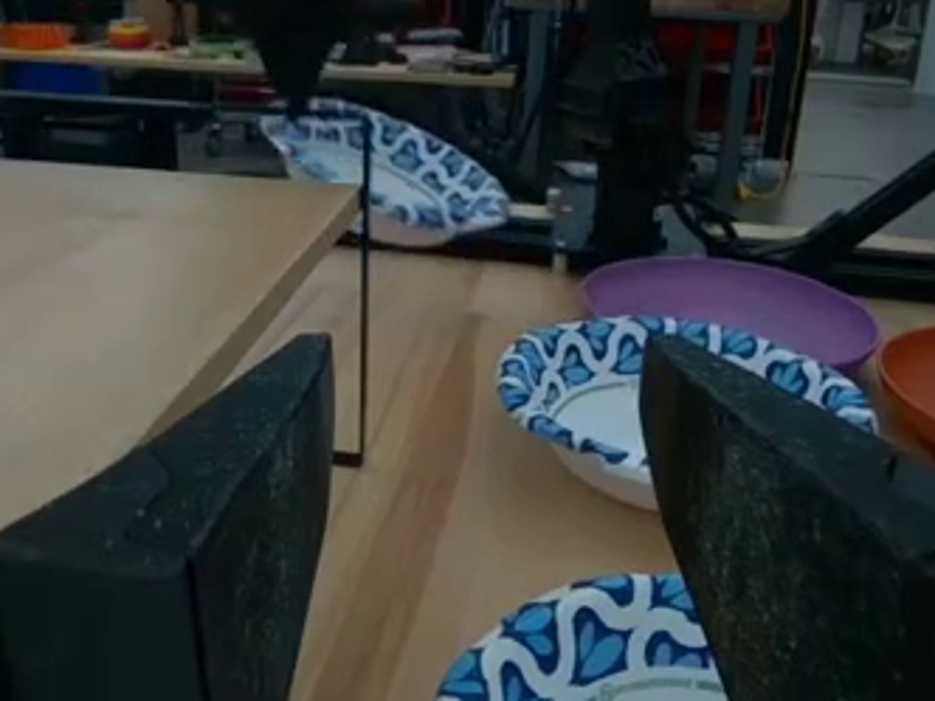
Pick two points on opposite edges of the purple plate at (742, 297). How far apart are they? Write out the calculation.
Actual span ≈ 19.8 cm
Opposite edges: (595, 271), (881, 336)
Span in the image = √((881 - 595)² + (336 - 271)²) = 293 px
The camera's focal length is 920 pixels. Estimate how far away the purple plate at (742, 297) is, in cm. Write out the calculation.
Distance from the camera = focal length × actual span / span in the image = 920 × 19.8 / 293 = 62.2 cm
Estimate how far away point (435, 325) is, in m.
0.641
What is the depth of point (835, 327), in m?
0.607
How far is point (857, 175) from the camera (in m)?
3.471
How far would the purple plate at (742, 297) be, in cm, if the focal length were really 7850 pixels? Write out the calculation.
Distance from the camera = focal length × actual span / span in the image = 7850 × 19.8 / 293 = 530.5 cm
